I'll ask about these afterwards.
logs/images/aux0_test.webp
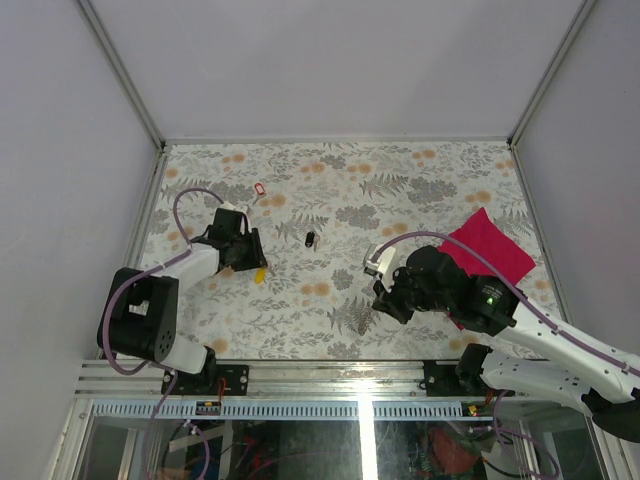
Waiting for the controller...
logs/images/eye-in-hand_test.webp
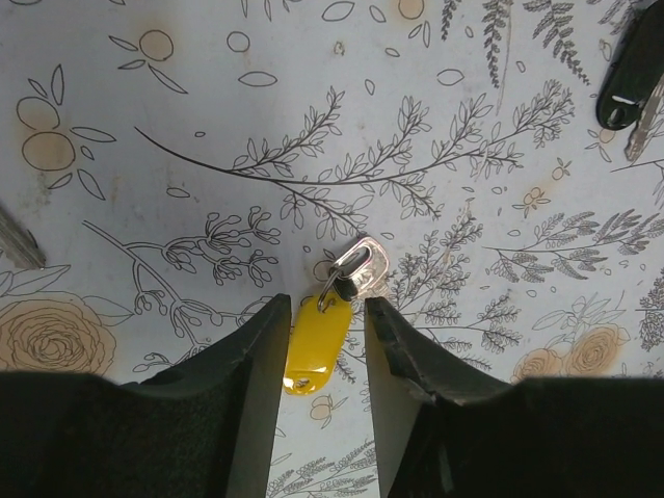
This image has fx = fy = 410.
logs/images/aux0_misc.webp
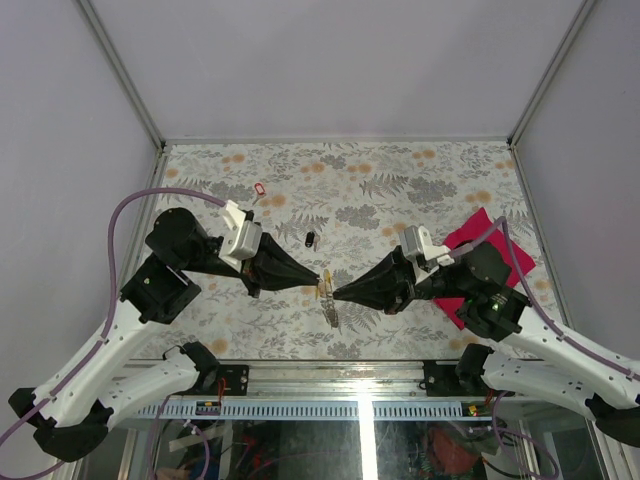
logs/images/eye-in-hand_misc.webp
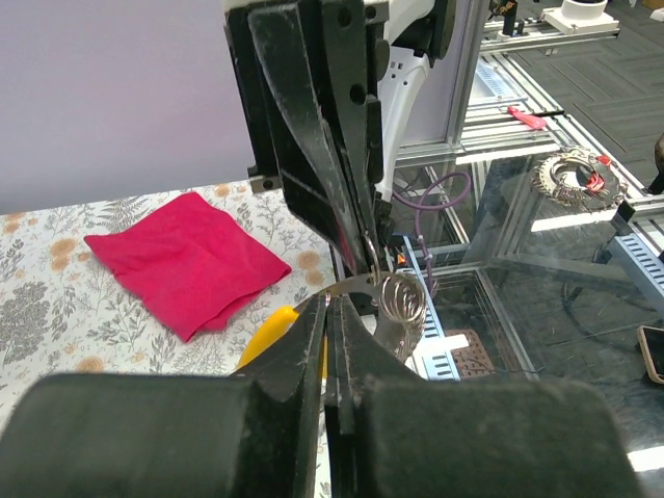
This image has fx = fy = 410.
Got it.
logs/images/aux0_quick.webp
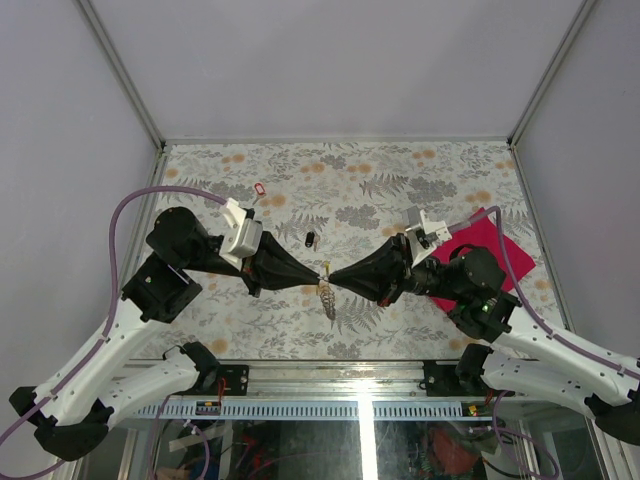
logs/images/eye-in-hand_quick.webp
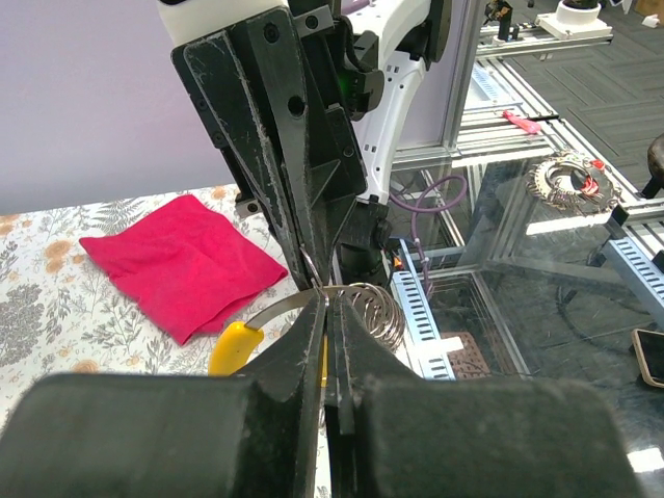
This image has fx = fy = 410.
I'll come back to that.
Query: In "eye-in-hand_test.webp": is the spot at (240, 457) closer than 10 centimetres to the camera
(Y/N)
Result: Y
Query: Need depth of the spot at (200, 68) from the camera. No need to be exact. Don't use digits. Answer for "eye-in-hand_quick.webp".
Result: eighteen centimetres
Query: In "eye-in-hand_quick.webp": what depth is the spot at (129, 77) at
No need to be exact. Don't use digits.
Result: sixty-nine centimetres
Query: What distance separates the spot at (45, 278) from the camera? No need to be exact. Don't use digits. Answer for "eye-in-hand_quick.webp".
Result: sixty-eight centimetres
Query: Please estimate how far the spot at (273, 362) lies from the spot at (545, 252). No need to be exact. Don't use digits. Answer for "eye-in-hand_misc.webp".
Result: sixty-eight centimetres
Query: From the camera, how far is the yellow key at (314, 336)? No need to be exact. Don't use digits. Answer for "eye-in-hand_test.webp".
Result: sixteen centimetres
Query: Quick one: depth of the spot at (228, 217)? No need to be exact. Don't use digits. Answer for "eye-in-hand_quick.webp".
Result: seventy-five centimetres
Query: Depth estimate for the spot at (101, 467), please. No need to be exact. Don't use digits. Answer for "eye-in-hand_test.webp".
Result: four centimetres
